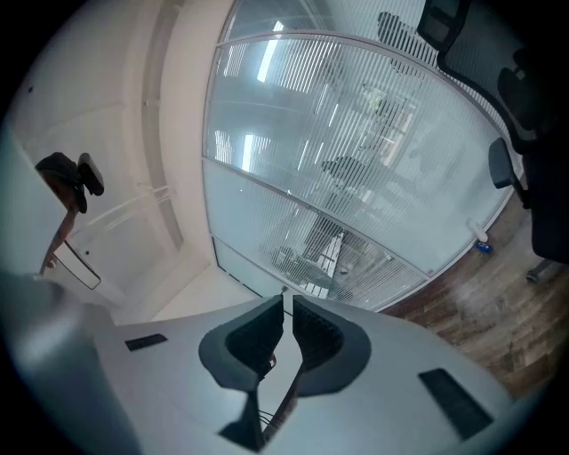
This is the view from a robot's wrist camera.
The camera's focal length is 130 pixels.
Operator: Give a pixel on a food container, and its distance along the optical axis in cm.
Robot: not in frame
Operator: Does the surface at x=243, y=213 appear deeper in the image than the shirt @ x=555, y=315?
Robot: not visible
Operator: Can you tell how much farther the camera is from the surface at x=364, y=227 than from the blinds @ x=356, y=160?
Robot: 14.3 cm
